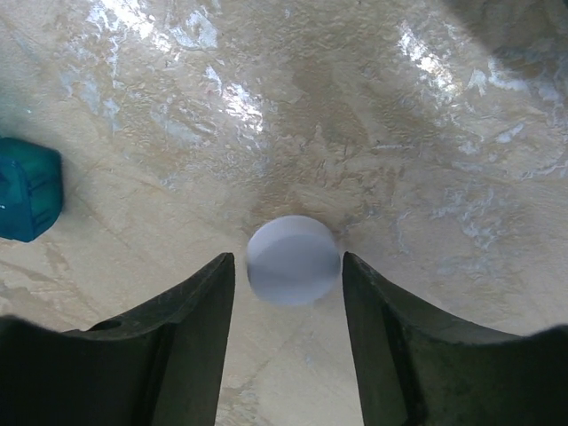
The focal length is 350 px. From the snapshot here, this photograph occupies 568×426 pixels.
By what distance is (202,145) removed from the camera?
145 millimetres

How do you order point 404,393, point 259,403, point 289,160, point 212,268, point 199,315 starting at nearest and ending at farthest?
point 404,393
point 199,315
point 212,268
point 289,160
point 259,403

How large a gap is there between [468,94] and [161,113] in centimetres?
11.6

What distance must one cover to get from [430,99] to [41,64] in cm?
15.2

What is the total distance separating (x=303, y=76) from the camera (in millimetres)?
126

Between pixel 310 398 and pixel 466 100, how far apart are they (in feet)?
0.608

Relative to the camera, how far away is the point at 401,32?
11.5 centimetres

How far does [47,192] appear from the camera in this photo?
0.504 ft

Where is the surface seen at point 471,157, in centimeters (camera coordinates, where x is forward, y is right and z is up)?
(13.1, 6.8, 2.3)

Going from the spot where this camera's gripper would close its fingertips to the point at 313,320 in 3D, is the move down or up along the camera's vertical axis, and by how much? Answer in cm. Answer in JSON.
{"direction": "down", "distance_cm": 3.6}

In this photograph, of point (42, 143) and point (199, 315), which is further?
point (42, 143)

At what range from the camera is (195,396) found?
0.089 m

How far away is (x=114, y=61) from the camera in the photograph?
133mm

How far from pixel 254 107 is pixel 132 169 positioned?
6.3cm

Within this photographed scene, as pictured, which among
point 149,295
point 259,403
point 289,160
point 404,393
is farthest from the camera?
point 259,403

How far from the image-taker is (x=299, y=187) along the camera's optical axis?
14.7 cm

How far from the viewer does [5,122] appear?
0.502 ft

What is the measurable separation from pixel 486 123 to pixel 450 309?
0.289 ft

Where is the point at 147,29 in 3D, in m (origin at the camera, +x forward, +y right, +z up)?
(0.126, -0.052, 0.069)

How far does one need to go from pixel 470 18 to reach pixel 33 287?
25.1 centimetres

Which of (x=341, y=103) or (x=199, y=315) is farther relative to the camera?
(x=341, y=103)

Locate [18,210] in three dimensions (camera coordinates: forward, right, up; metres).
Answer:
(0.145, -0.115, 0.003)

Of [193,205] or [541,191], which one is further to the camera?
[193,205]

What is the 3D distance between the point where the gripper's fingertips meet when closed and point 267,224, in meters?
0.018

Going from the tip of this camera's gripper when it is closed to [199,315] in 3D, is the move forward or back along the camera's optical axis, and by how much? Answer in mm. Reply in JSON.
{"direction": "back", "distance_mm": 58}

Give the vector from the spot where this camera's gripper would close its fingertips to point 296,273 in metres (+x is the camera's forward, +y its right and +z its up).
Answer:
(-0.003, 0.004, -0.005)

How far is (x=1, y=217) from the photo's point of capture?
0.148m
